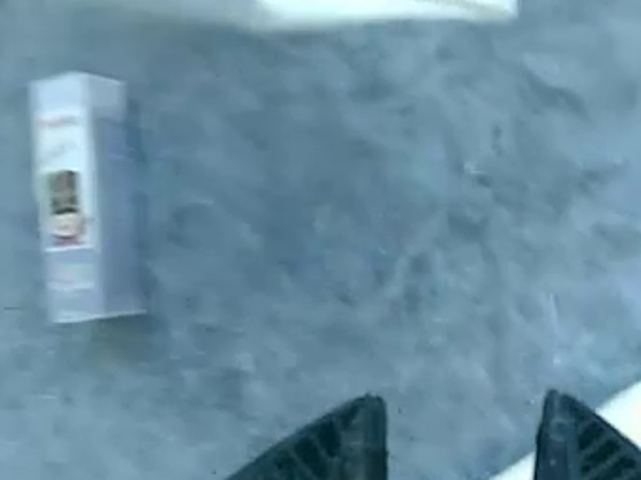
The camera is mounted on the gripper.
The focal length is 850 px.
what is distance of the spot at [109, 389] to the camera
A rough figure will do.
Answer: 23 centimeters
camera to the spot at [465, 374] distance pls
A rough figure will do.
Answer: 19 centimeters
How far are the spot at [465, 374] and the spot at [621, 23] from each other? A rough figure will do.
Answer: 8 centimeters
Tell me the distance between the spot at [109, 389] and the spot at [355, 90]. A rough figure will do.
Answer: 10 centimeters
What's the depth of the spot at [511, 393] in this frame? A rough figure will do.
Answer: 18 centimeters
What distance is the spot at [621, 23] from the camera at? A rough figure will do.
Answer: 18 centimeters
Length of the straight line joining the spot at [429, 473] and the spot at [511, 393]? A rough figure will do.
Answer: 3 centimeters
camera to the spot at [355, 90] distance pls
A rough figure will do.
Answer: 20 centimeters
